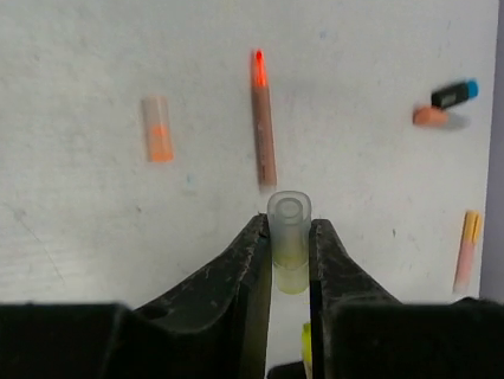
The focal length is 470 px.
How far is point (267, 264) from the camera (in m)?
0.124
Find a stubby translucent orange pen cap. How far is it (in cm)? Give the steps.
Position in the image: (154, 106)
Edge pixels: (153, 97), (161, 161)
Span in pixels = √((161 − 153)² + (161 − 97)²) = 64 px
True span ≈ 4.0 cm
Depth = focal length × true span ÷ span in pixels = 470 × 4.0 ÷ 64 = 29.4 cm
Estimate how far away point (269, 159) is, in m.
0.355
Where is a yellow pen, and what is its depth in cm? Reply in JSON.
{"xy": [472, 224], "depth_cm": 66.4}
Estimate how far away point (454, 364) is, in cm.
3.1
